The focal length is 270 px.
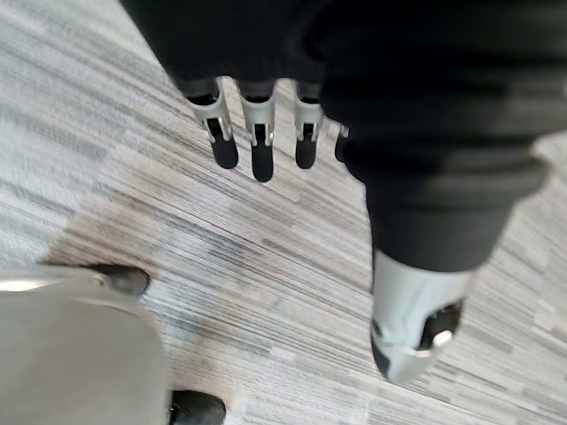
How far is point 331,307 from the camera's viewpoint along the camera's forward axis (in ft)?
2.12

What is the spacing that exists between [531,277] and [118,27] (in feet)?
4.80

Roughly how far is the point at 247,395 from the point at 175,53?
0.63 meters

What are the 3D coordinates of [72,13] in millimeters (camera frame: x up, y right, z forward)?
(383, -405, 483)

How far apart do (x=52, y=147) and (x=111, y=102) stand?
127mm

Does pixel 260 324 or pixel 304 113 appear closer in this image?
pixel 304 113

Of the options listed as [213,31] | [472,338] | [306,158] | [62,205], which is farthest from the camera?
[472,338]

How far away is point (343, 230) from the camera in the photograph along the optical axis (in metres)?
0.67

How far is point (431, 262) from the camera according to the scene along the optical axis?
0.189 ft

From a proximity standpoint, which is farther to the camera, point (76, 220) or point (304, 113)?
point (76, 220)

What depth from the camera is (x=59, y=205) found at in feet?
1.50

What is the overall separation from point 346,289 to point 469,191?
0.65 metres

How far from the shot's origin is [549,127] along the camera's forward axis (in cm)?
4.7

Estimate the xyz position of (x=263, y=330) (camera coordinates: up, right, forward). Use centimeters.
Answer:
(-23.6, -6.1, 57.6)

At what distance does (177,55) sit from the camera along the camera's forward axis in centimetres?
7.5

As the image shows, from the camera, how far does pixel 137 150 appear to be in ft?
1.67

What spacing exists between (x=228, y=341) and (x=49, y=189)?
1.388ft

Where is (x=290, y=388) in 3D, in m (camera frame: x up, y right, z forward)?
(-0.368, -0.004, 0.590)

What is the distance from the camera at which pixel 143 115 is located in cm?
51.5

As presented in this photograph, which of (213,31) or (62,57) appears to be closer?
(213,31)

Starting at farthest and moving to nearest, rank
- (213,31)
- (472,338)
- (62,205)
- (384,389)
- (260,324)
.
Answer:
(472,338) → (384,389) → (260,324) → (62,205) → (213,31)

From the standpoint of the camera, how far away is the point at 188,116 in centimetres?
54.7

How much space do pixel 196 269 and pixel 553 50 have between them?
0.56 metres
